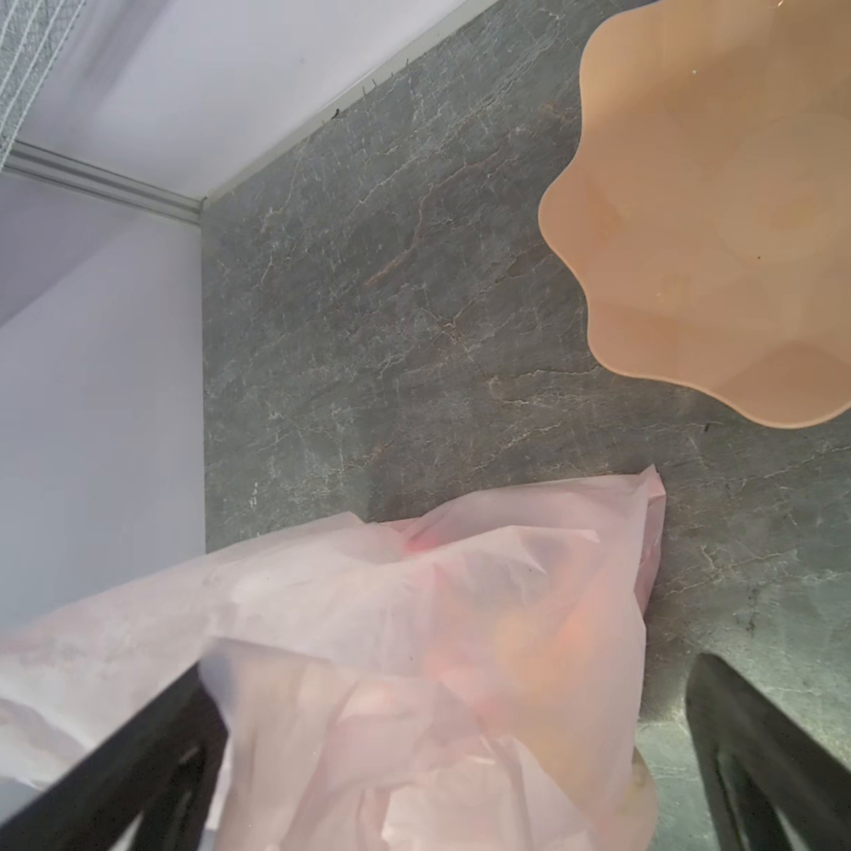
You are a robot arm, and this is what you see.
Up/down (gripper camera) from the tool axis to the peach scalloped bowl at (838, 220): Up
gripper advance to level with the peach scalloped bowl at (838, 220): 214 millimeters
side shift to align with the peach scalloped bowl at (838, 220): Right by 206 millimeters
